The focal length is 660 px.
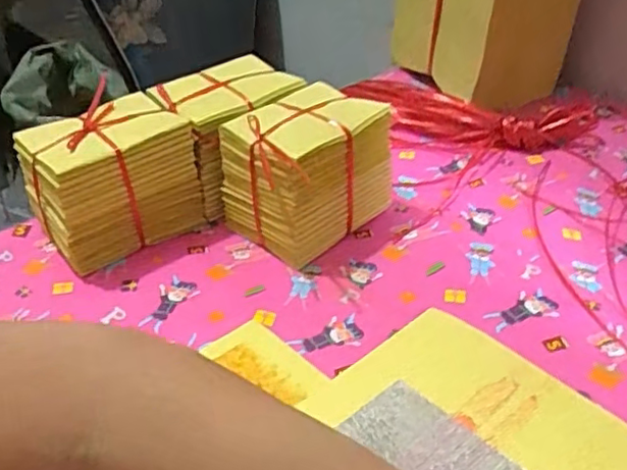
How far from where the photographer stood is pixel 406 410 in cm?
33.6

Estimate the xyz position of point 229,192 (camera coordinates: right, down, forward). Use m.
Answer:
(-0.096, -0.049, 0.749)

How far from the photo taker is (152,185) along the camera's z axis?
2.315 ft

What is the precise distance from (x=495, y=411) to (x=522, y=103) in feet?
2.46

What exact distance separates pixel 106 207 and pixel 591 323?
0.50m

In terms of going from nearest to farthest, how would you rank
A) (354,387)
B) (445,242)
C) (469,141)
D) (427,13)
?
(354,387) < (445,242) < (469,141) < (427,13)

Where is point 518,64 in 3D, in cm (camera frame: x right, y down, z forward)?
(28.7, -23.9, 93.8)

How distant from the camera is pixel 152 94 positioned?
2.441ft

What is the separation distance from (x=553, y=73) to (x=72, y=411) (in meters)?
0.95

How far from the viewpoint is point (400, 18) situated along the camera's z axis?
111.9cm

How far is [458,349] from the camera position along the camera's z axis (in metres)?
0.37

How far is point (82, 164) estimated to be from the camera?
0.66 m

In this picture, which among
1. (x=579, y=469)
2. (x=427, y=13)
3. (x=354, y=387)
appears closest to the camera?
(x=579, y=469)

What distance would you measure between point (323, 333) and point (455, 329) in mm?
264

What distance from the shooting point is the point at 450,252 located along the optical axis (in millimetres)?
729

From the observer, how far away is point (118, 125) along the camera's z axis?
2.304 feet

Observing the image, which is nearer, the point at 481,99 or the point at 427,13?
the point at 481,99

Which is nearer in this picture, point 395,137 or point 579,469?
point 579,469

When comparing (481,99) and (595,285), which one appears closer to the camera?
(595,285)

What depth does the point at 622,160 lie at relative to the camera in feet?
2.80

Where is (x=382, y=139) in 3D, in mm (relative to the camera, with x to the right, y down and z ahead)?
(76, -105, 728)

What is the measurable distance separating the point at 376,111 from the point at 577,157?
0.32 metres

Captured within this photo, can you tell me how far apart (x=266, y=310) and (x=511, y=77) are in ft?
1.77
